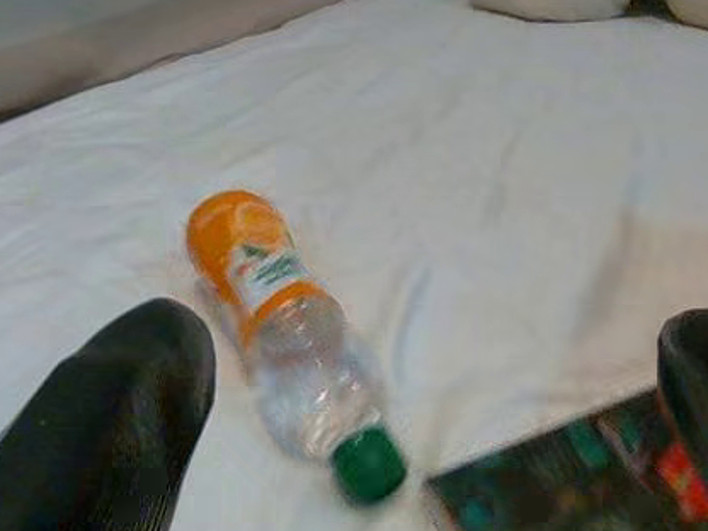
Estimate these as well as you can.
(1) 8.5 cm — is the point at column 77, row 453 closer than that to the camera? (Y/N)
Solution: Y
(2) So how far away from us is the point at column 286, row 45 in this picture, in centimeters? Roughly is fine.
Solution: approx. 87 cm
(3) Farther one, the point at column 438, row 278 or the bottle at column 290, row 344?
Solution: the point at column 438, row 278
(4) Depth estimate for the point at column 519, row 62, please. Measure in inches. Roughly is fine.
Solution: approx. 32 in
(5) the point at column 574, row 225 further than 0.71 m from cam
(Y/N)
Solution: N
